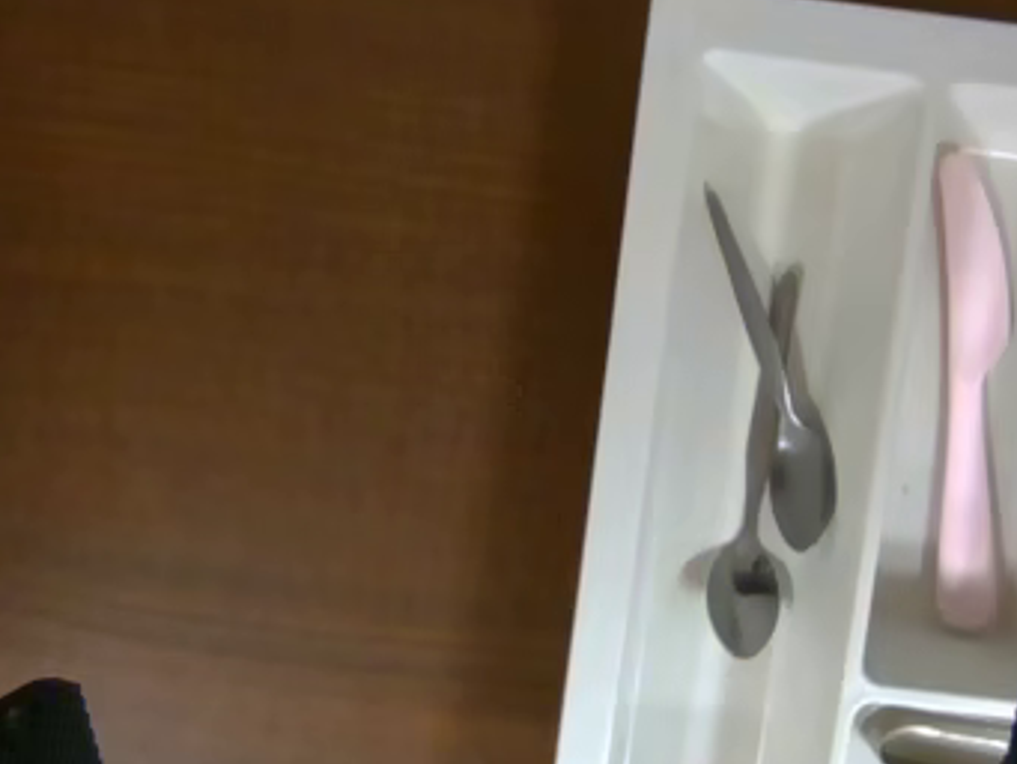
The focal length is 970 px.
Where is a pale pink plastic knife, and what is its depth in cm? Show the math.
Pixel: (970, 234)
Endpoints: (973, 159), (973, 631)
Size in pixels = 631 - 159 = 472 px
Physical size ≈ 17.3 cm
Depth = focal length × physical size / size in pixels = 970 × 17.3 / 472 = 35.6 cm
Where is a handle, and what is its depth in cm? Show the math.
Pixel: (964, 532)
Endpoints: (967, 380), (967, 631)
Size in pixels = 631 - 380 = 251 px
Physical size ≈ 9.3 cm
Depth = focal length × physical size / size in pixels = 970 × 9.3 / 251 = 35.9 cm
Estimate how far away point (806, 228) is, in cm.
35.3
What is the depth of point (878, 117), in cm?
32.5
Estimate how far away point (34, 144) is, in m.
0.361
